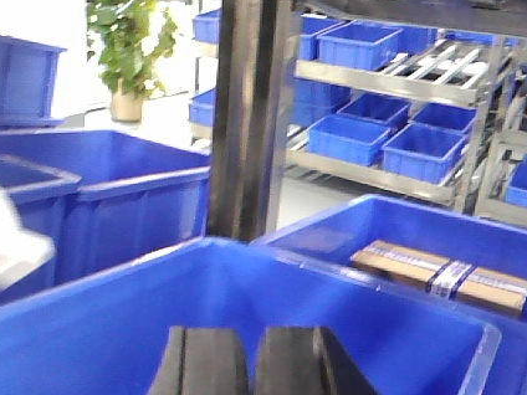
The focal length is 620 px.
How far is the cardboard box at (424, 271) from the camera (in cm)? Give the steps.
Physical span ≈ 25.8 cm
Opposite edges: (355, 252), (525, 299)
Span in the image = √((525 - 355)² + (299 - 252)²) = 176 px
Depth = focal length · physical span / span in the image = 620 · 25.8 / 176 = 90.9 cm
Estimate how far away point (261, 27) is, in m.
0.910
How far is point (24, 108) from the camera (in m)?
1.286
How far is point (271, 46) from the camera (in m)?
0.919
